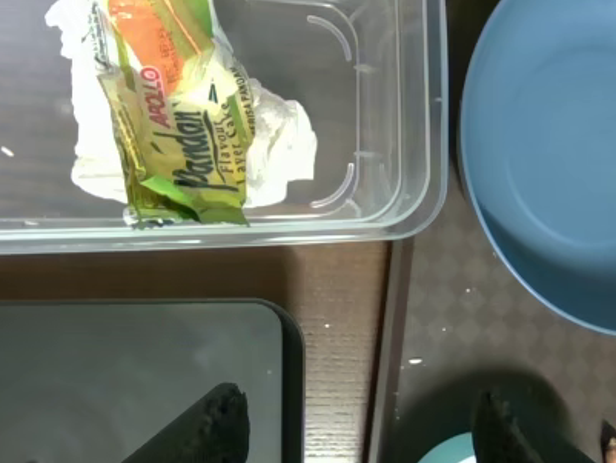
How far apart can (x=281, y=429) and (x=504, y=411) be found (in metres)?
0.217

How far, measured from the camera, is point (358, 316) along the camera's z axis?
0.909 ft

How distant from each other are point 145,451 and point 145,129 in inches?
5.96

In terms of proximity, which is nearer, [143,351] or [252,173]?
[252,173]

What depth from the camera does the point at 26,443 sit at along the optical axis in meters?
0.269

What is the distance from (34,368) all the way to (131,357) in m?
0.048

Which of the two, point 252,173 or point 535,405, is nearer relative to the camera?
point 252,173

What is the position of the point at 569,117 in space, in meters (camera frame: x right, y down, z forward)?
(0.153, -0.067, 0.278)

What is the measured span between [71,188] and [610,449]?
1.108 feet

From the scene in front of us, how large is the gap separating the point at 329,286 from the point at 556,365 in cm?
14.4

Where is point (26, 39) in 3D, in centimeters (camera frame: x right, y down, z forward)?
(-14.0, -9.7, 26.5)

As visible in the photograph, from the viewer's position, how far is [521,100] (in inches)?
10.89

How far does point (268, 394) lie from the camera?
27.4cm

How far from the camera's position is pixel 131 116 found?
0.194m

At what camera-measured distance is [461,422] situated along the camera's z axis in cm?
27.9

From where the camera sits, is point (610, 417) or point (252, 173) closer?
point (252, 173)

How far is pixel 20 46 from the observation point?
0.265 meters

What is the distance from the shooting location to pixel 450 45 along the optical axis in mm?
274

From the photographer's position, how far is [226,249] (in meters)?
0.273

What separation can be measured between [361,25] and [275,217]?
11.5 centimetres

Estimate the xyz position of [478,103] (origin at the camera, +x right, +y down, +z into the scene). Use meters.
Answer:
(0.093, -0.069, 0.263)
